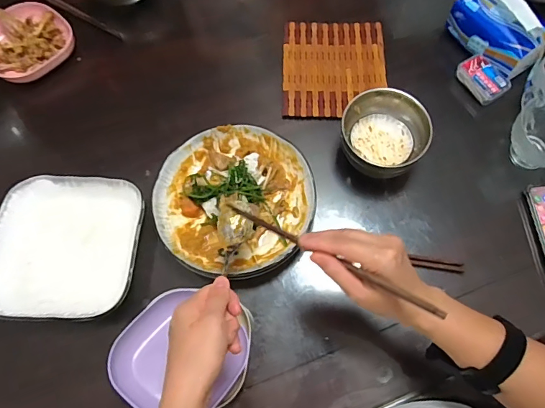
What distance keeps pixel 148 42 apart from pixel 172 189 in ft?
1.376

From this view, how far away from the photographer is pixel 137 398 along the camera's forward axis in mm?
496

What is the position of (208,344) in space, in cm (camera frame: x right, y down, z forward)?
(-5.4, 12.4, 37.0)

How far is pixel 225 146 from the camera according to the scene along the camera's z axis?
63.1cm

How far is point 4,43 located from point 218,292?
0.640m

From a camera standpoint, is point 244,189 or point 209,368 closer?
point 209,368

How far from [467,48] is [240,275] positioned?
56.7 cm

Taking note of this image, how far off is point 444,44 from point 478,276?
43.1cm

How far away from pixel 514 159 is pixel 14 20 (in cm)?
87.6

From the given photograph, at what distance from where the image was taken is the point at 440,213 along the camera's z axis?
2.003 feet

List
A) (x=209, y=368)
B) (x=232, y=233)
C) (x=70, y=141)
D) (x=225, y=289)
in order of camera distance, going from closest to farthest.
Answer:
(x=209, y=368) < (x=225, y=289) < (x=232, y=233) < (x=70, y=141)

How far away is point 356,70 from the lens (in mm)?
697

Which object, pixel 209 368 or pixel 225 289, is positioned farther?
pixel 225 289

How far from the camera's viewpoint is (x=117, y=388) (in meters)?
0.490

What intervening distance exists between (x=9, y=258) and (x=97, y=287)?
13.0cm

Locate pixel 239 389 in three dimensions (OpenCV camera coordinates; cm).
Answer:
(-3.7, 22.8, 51.1)

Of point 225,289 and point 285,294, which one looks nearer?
point 225,289

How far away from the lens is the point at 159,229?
1.859 ft

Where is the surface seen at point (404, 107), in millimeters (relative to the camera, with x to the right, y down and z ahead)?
(203, -148, 590)

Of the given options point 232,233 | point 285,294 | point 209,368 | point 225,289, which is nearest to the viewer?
point 209,368

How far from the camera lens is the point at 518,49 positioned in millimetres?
617

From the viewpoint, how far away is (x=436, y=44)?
27.74 inches

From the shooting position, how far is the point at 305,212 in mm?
574
